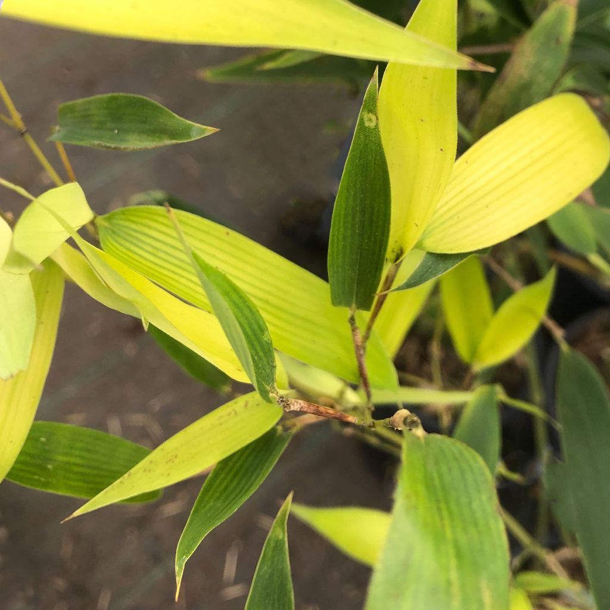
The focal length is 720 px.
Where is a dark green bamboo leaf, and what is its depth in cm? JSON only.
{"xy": [361, 214], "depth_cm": 14.8}
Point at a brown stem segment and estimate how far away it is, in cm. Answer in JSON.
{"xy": [360, 356], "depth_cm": 16.3}
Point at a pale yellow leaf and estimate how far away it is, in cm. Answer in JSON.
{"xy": [193, 449], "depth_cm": 16.5}
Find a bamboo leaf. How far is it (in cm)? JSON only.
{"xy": [255, 277], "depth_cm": 16.2}
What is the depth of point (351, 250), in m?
0.15
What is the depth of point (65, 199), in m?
0.14
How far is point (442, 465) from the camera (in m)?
0.14
